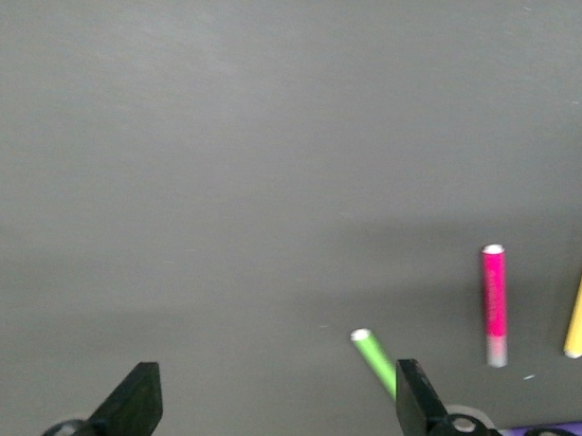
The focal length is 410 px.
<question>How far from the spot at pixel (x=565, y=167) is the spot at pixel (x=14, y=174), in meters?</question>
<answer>0.539</answer>
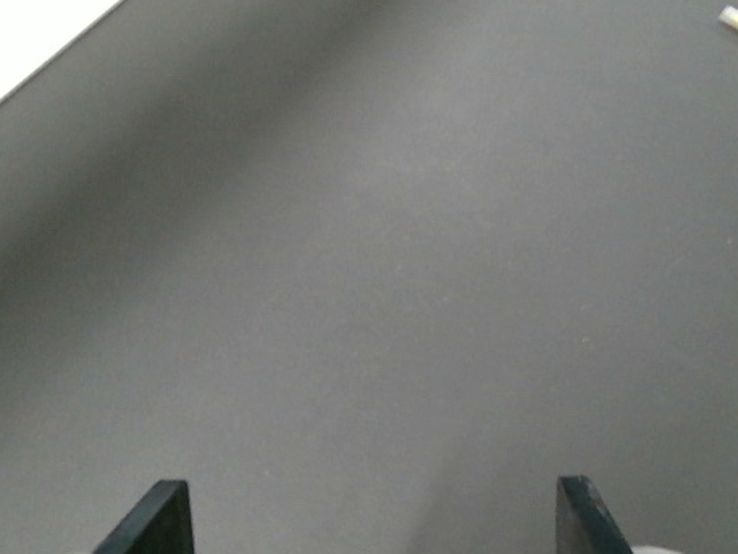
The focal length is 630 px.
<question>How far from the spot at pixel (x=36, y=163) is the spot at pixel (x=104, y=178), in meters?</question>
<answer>0.056</answer>
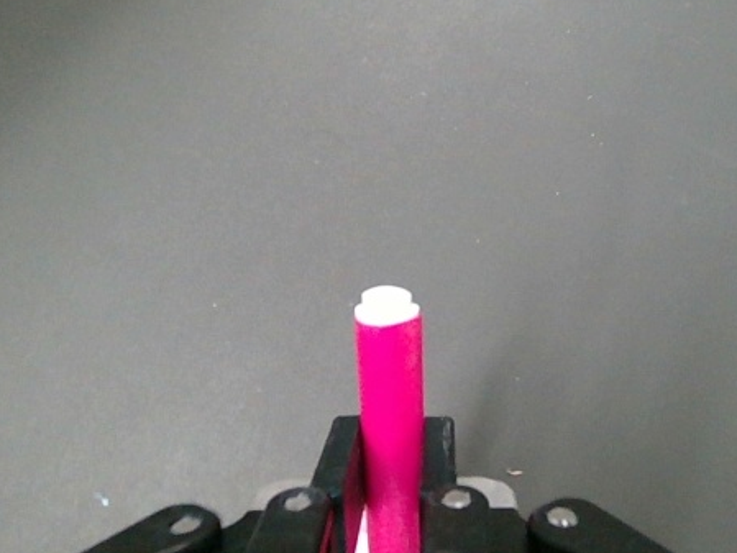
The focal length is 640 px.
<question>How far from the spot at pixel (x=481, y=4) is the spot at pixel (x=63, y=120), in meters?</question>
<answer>0.276</answer>
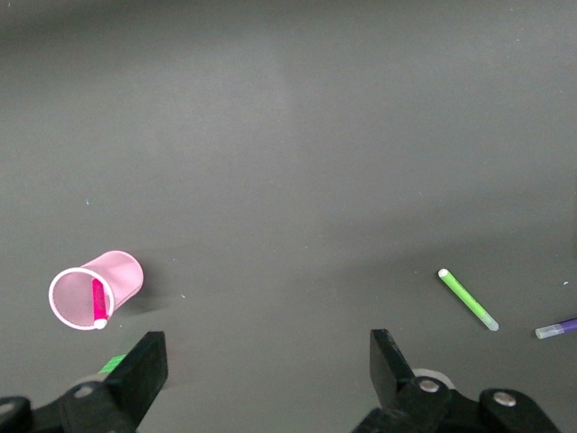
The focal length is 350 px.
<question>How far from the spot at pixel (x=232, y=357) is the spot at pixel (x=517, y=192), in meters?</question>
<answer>0.516</answer>
